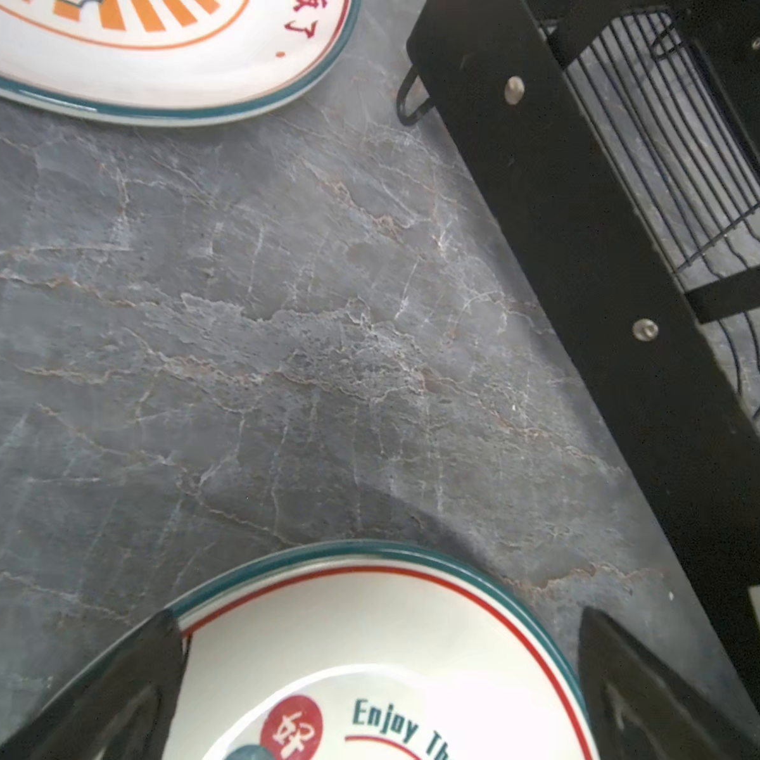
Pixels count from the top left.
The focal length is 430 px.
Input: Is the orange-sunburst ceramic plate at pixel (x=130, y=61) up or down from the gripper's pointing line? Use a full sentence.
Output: To aim directly at the orange-sunburst ceramic plate at pixel (x=130, y=61), the end effector must shift, in its own frame, up.
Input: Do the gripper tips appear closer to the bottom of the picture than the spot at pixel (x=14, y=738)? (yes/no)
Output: No.
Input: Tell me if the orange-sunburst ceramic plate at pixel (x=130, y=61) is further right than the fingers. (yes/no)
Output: No
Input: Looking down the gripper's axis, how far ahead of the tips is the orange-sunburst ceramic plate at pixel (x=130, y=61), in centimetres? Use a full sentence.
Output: The axial distance from the jaws to the orange-sunburst ceramic plate at pixel (x=130, y=61) is 12.0 centimetres.
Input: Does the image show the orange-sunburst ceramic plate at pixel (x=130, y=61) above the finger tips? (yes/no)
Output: Yes.
